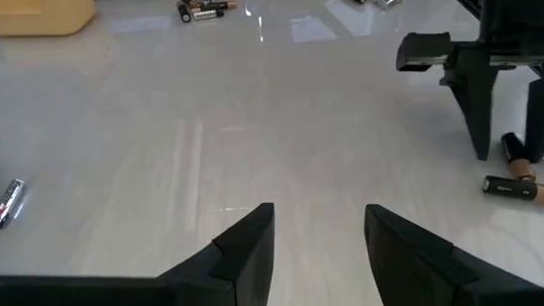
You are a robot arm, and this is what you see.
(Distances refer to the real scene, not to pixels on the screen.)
The direct distance between the spot at [363, 75] and the spot at [114, 88] works out to 28.2 centimetres.
In this photo, of the spot at [400, 127] and the spot at [114, 88], the more distant one is the spot at [114, 88].
In this image, the depth of the spot at [230, 0] is roughly 50.7 centimetres.
Between the spot at [501, 1] and the spot at [114, 125], the one that comes first in depth is the spot at [501, 1].
